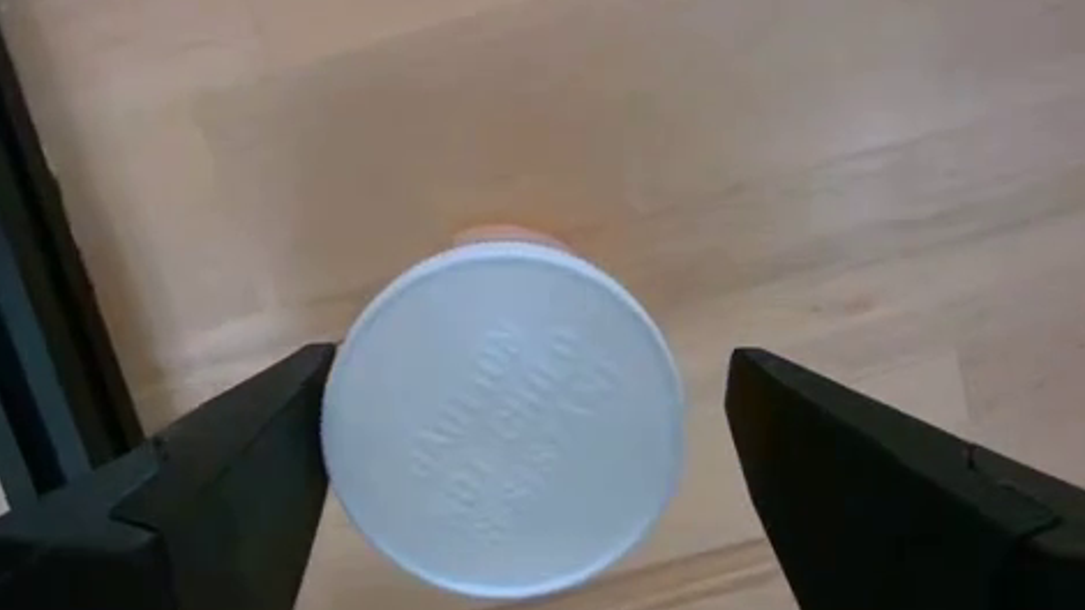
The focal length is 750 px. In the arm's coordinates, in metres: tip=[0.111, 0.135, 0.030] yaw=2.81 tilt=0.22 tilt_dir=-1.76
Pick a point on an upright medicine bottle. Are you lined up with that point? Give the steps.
Upright medicine bottle: at (502, 419)
Where the gripper would land: (549, 383)
Gap right in the image ≈ -0.007 m
Gap up in the image ≈ 0.002 m
Image right, in the arm's axes = (cos(yaw), sin(yaw)) = (cos(2.81), sin(2.81)) = (-0.946, 0.326)
Image up, in the arm's axes = (-sin(yaw), cos(yaw)) = (-0.326, -0.946)
Move = gap right × image right + gap up × image up = -0.007 × (-0.946, 0.326) + 0.002 × (-0.326, -0.946) = (0.006, -0.004) m
Goal = tip + move = (0.111, 0.135) + (0.006, -0.004) = (0.117, 0.131) m
Length of the move = √(0.006² + (-0.004)²) = 0.007 m
Lined up (within 0.02 m)? 0.007 < 0.02, so yes
